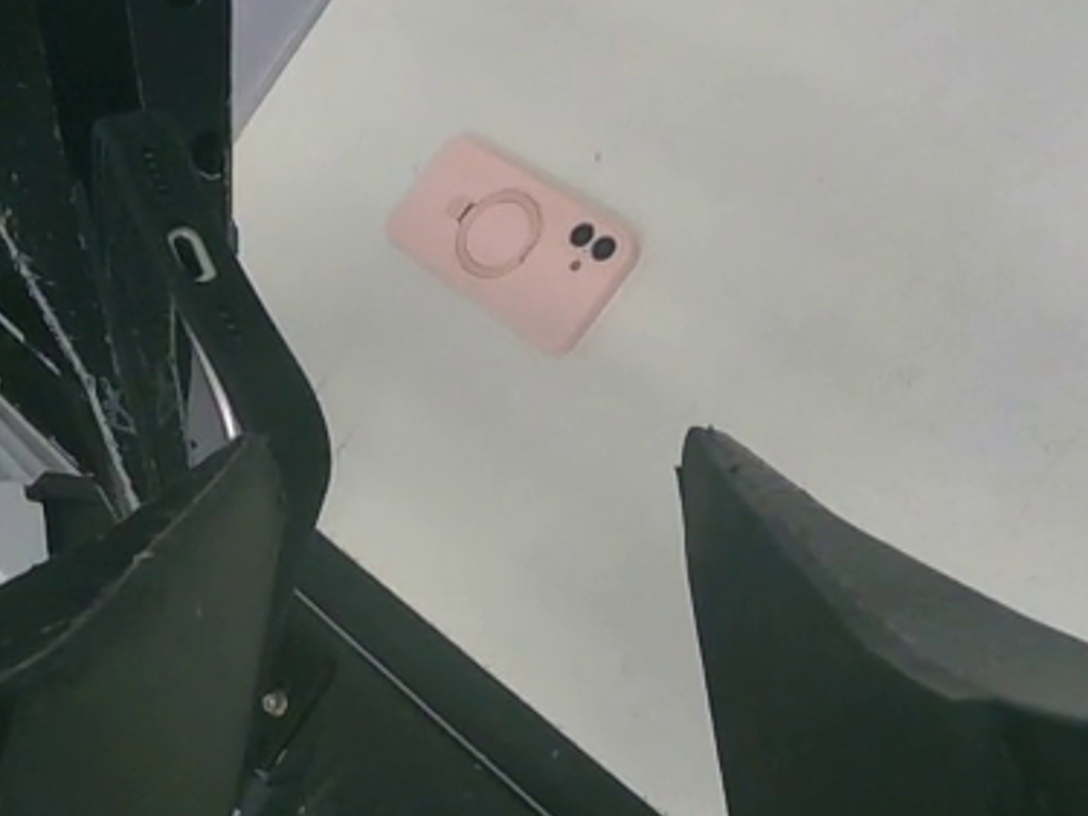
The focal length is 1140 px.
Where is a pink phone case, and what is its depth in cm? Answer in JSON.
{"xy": [488, 222], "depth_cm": 67.8}
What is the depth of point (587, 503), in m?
0.580
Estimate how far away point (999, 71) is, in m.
0.562
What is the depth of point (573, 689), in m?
0.546
